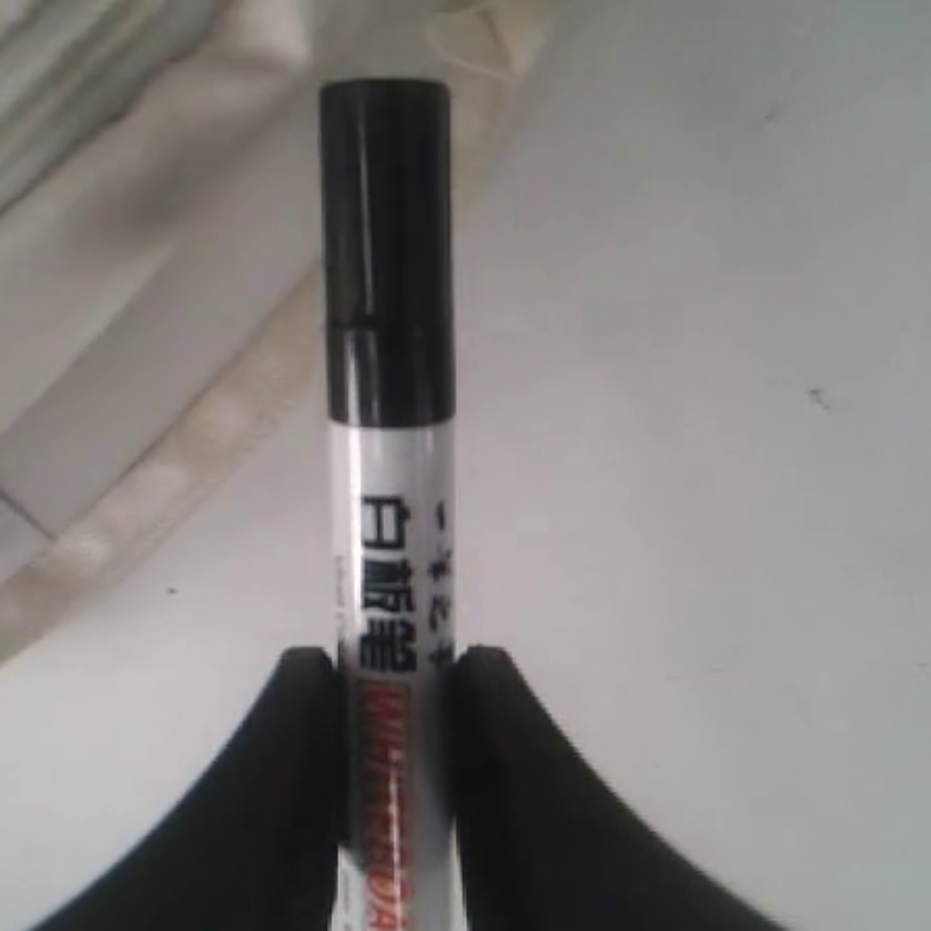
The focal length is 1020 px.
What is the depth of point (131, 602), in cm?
27.0
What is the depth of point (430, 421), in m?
0.10
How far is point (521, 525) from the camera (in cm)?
24.7
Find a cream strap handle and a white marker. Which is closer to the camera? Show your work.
Cream strap handle: pixel (251, 392), depth ≈ 25.8 cm
White marker: pixel (380, 125), depth ≈ 9.6 cm
Comparison: 9.6 < 25.8
Closer to the camera: white marker
